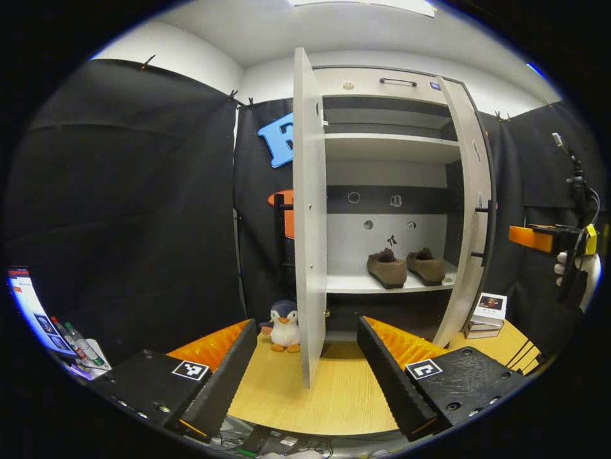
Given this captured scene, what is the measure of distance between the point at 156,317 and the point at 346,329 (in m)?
0.736

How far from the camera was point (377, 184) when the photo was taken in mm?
701

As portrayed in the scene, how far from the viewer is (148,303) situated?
1.865 ft

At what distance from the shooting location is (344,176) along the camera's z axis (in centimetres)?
72.0

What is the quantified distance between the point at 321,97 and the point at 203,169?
640 millimetres

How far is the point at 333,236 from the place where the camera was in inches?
29.91

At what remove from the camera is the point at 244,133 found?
0.991 meters

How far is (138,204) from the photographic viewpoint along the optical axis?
54.8 centimetres

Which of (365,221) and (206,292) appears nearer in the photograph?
(365,221)

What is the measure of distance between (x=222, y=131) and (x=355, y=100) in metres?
0.720

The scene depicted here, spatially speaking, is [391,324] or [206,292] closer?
[391,324]

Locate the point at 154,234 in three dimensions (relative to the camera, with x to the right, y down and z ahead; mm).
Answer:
(-577, 21, 621)

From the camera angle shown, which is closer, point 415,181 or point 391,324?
point 391,324

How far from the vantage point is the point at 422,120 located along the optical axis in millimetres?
542

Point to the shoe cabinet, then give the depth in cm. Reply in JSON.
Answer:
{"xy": [391, 147], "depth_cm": 51.1}

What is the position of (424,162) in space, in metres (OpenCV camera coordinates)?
(0.457, -0.292, 0.648)

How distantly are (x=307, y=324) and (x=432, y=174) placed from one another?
73.2 cm

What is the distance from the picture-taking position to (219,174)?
90.9 centimetres
